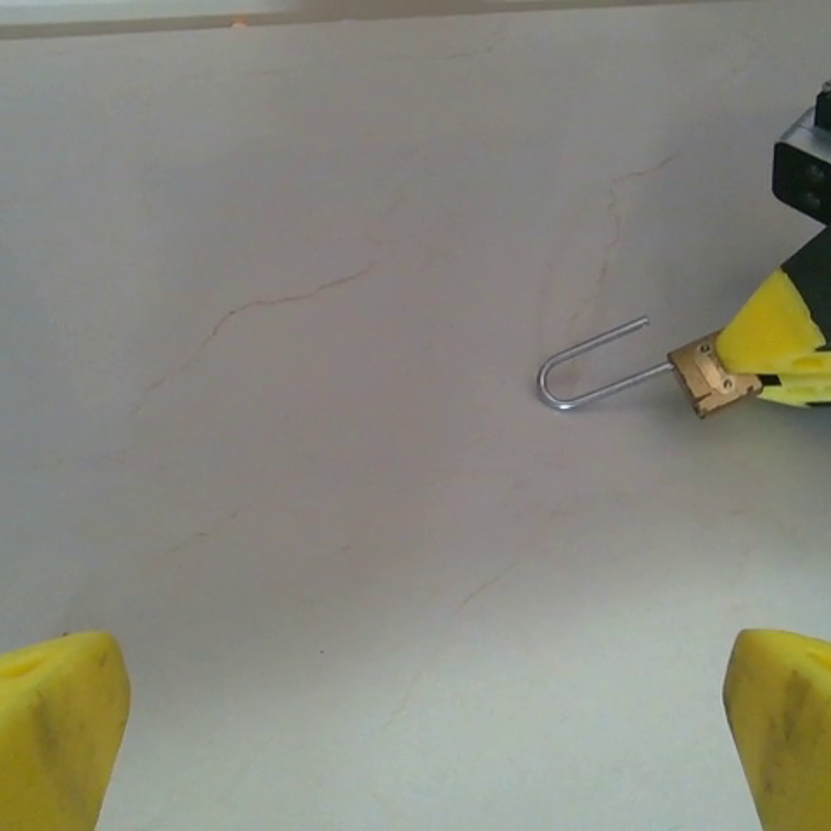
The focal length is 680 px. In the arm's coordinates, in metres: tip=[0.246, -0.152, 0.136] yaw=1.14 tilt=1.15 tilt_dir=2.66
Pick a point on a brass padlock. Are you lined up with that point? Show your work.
Brass padlock: pixel (703, 374)
Spot straight below the gripper: (378, 827)
Gap right in the picture ~ 0.123 m
Gap up in the picture ~ 0.153 m
Picture right, in the arm's axes = (cos(yaw), sin(yaw)) = (cos(1.14), sin(1.14)) = (0.418, 0.909)
Picture up, in the arm's axes = (-sin(yaw), cos(yaw)) = (-0.909, 0.418)
Move = gap right * picture right + gap up * picture up = 0.123 * (0.418, 0.909) + 0.153 * (-0.909, 0.418) = (-0.088, 0.176) m
Goal = tip + move = (0.246, -0.152) + (-0.088, 0.176) = (0.158, 0.024) m
Distance to move = sqrt((-0.088)**2 + 0.176**2) = 0.197 m
Lined up (within 0.02 m)? 0.197 >= 0.02, so no
